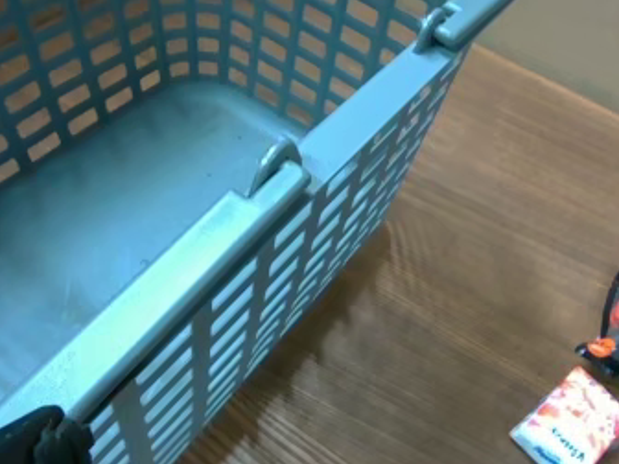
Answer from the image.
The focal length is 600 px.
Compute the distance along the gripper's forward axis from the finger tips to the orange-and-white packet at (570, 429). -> Approximately 23.4 centimetres
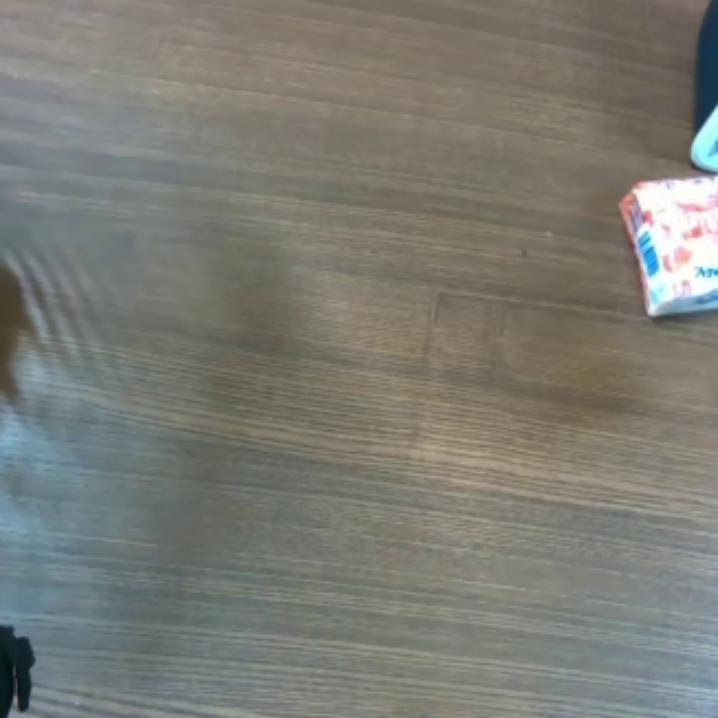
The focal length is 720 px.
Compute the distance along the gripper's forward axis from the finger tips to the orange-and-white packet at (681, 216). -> Approximately 31.4 centimetres
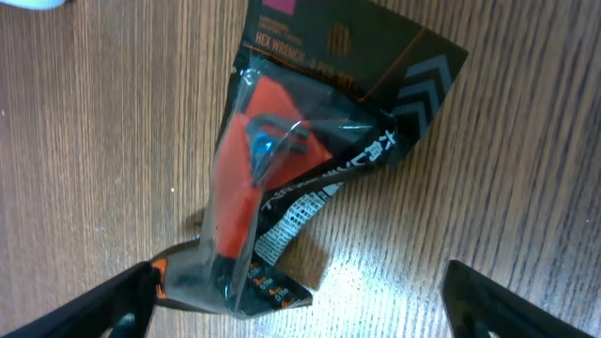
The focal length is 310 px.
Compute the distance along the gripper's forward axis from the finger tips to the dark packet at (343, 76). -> Approximately 3.4 centimetres
